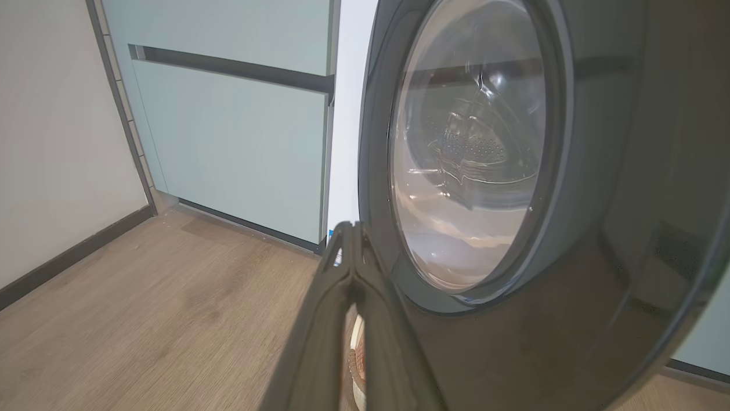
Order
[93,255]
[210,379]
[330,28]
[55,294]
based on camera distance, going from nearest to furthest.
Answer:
[330,28] → [210,379] → [55,294] → [93,255]

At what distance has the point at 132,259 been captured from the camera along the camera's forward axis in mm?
765

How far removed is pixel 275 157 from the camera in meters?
0.644

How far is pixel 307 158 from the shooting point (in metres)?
0.616

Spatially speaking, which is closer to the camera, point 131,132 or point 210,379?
point 210,379

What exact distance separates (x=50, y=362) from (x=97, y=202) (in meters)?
0.401

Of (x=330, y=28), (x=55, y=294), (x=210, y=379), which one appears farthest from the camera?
(x=55, y=294)

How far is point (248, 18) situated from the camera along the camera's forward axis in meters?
0.490

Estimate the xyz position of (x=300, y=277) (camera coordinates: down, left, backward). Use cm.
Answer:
(19.3, 17.4, -77.7)

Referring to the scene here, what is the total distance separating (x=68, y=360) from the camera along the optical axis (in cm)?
54.0

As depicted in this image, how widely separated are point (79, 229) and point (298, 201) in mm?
601

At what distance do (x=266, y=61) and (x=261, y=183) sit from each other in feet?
0.945

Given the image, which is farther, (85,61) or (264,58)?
(85,61)

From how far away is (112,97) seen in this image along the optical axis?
0.681 meters

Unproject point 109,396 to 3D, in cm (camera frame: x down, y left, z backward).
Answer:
(35.2, 46.9, -50.1)

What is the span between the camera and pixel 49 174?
619mm

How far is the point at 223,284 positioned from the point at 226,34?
0.578 meters

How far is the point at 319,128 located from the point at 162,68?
397 millimetres

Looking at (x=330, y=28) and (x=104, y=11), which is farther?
(x=104, y=11)

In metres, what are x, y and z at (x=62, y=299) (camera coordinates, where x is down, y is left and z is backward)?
(0.226, 0.719, -0.643)

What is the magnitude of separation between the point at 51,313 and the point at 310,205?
0.636 meters

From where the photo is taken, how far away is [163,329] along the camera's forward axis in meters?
0.620

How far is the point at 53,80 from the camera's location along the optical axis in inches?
22.24
